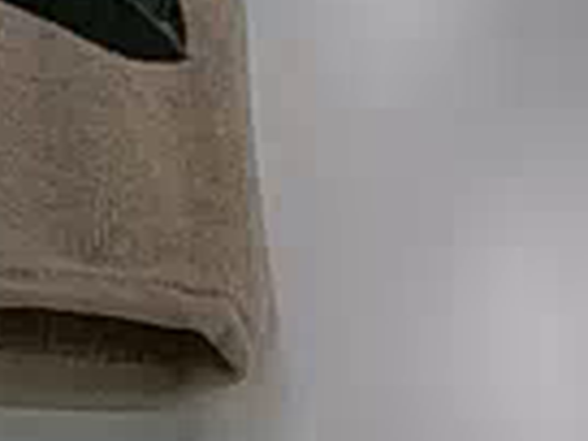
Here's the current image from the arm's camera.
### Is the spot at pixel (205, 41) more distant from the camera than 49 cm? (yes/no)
no

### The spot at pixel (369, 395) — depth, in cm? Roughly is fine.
about 29 cm

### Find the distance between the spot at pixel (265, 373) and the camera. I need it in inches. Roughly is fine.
about 11 in

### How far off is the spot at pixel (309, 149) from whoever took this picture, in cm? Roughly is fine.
about 38 cm

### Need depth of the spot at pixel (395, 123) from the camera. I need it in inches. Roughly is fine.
about 16 in

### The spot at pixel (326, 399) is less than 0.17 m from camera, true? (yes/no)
no

